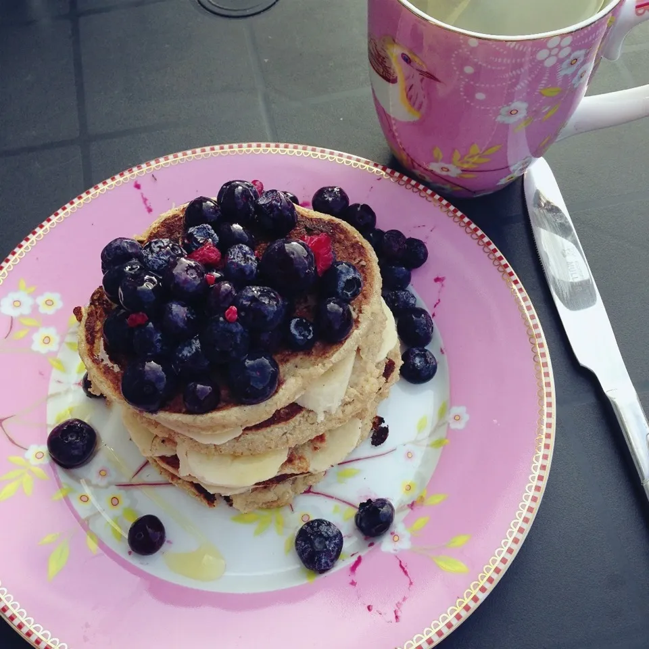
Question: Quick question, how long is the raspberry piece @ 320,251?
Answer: 1.1 centimetres

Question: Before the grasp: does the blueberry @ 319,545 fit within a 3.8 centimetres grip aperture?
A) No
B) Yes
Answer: B

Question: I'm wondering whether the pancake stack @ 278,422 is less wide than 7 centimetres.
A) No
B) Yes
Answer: A

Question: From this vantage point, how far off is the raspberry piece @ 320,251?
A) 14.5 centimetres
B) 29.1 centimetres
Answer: B

